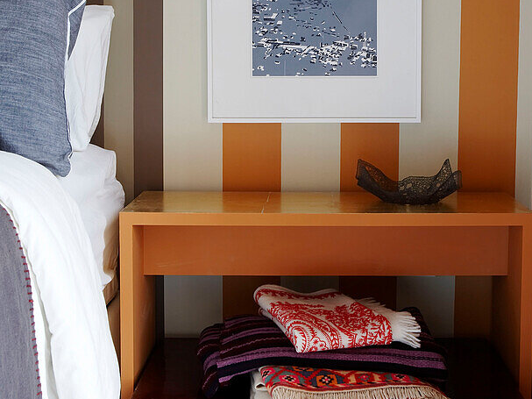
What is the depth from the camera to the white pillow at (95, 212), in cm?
179.3
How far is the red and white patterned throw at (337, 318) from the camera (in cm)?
170.1
